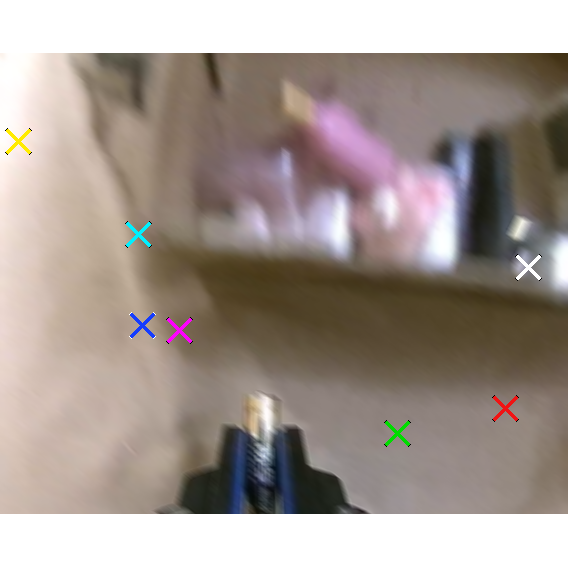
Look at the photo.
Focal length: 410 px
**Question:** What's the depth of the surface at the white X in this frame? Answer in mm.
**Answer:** 175 mm

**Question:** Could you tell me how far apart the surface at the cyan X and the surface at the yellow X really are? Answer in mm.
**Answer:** 116 mm

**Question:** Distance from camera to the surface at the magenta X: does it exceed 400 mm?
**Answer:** No

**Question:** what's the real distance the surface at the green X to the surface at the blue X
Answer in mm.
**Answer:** 119 mm

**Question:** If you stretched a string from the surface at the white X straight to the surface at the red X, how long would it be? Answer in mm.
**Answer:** 69 mm

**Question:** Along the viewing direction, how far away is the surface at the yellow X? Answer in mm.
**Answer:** 202 mm

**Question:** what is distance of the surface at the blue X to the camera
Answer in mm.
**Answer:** 167 mm

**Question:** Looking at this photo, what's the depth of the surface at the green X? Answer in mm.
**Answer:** 163 mm

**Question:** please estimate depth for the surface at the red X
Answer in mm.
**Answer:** 172 mm

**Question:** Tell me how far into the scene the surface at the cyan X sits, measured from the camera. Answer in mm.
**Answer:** 182 mm

